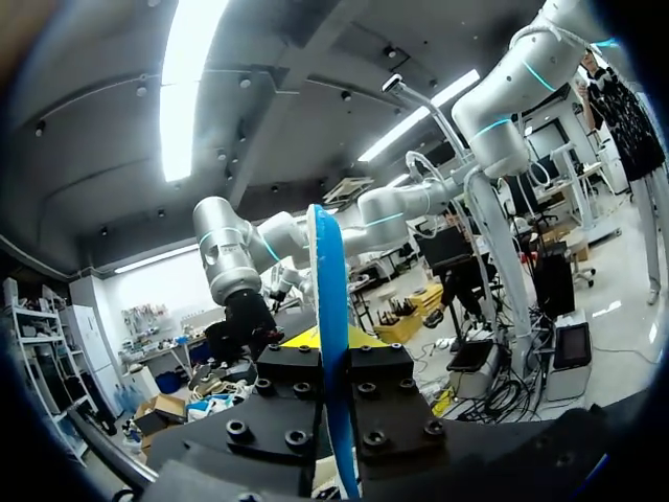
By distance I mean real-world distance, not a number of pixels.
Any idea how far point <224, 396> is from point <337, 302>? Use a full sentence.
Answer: Measured in 3D, the distance from point <224, 396> to point <337, 302> is 137.6 centimetres.
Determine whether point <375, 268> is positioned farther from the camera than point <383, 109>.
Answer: yes
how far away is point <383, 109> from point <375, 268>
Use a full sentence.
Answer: The segment joining point <375, 268> and point <383, 109> has a length of 433.6 centimetres.
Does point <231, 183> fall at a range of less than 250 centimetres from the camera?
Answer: no
